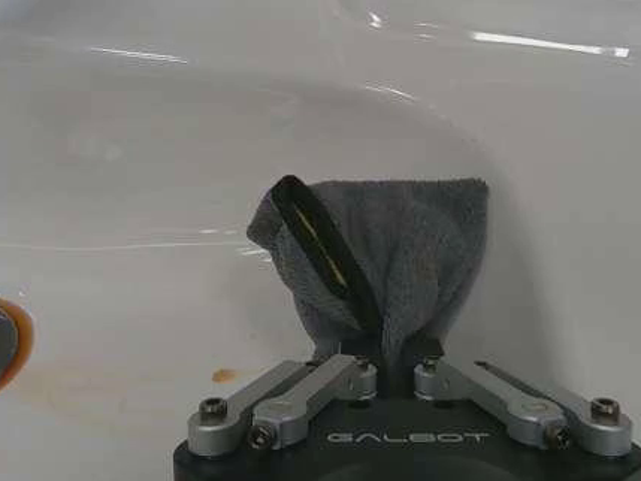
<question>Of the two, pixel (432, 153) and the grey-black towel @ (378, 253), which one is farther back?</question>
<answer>pixel (432, 153)</answer>
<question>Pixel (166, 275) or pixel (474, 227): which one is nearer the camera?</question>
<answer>pixel (474, 227)</answer>
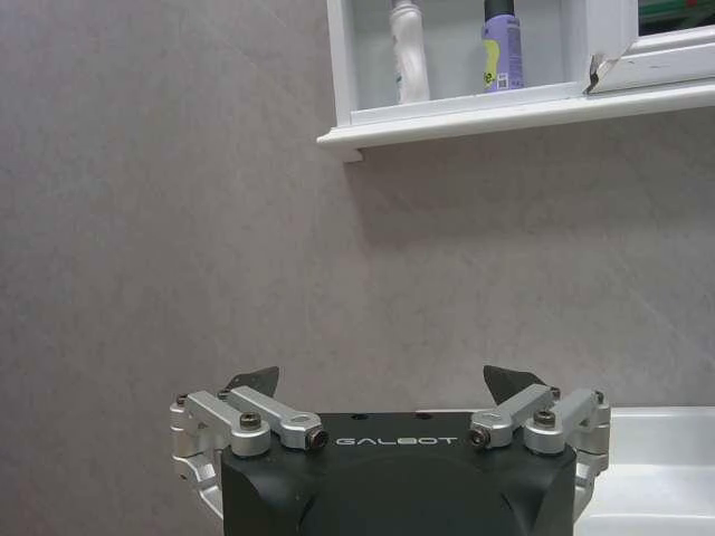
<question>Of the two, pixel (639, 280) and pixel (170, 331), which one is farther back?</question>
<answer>pixel (170, 331)</answer>
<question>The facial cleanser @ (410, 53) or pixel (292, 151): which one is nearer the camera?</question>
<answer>the facial cleanser @ (410, 53)</answer>
